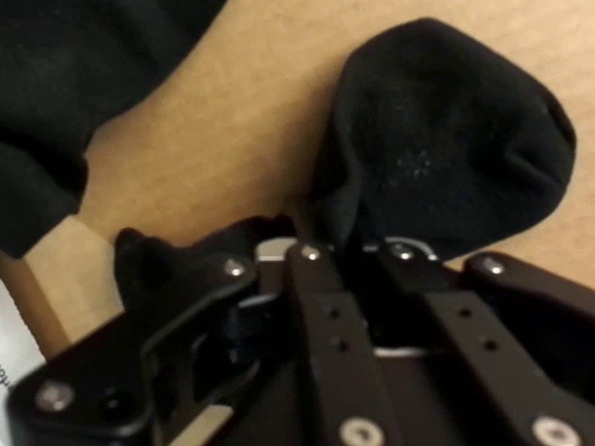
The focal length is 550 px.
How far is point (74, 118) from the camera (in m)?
0.162
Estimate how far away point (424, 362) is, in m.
0.095
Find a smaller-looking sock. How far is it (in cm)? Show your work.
Location: (449, 144)
Endpoints: (331, 125), (575, 159)
Apparent size = √((575 − 331)² + (159 − 125)²) = 246 px
Real size ≈ 7.0 cm
Depth = focal length × real size ÷ apparent size = 550 × 7.0 ÷ 246 = 15.7 cm
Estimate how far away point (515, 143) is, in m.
0.154
